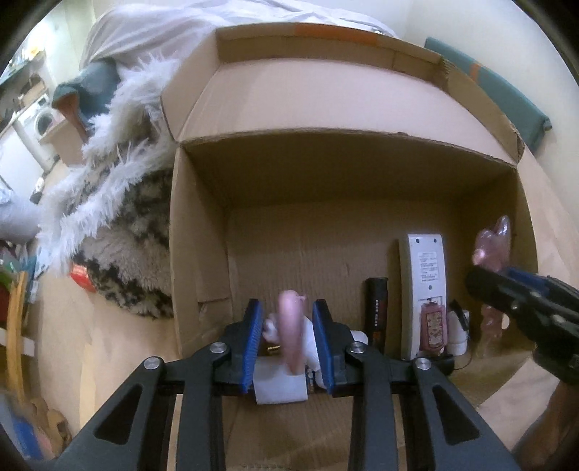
Input: Which is closer to the camera if you compare the black stick seen at (378, 312) and the open cardboard box seen at (203, 236)?
Output: Pretty sure it's the open cardboard box.
Input: The white remote seen at (423, 275) is how far from the camera?
Output: Close to 171 millimeters.
Input: Please determine how far apart the white remote seen at (423, 275) and the shaggy black-and-white rug seen at (119, 232) are.
Output: They're about 267 millimeters apart.
Input: Which is nearest the camera out of the point at (310, 217) and the point at (134, 159)?
Output: The closer one is the point at (134, 159).
Input: What distance is the shaggy black-and-white rug seen at (119, 232) from the camera at?
Output: 149 millimeters.
Input: Can you tell if the white carton seen at (279, 390) is more than 70 millimeters away from the camera?
Output: Yes
Input: For this image, determine the depth of the point at (396, 386).
Output: Close to 60 millimeters.
